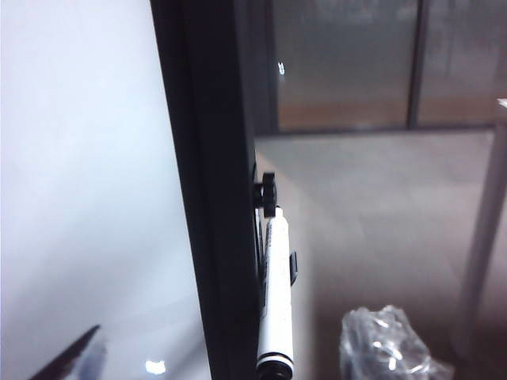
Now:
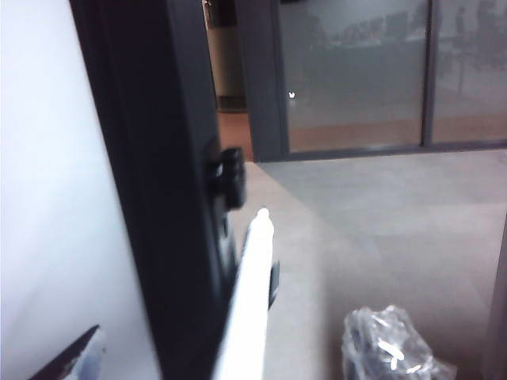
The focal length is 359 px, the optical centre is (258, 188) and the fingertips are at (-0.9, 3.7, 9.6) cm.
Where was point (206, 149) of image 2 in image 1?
[254, 176]
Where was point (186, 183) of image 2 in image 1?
[240, 200]
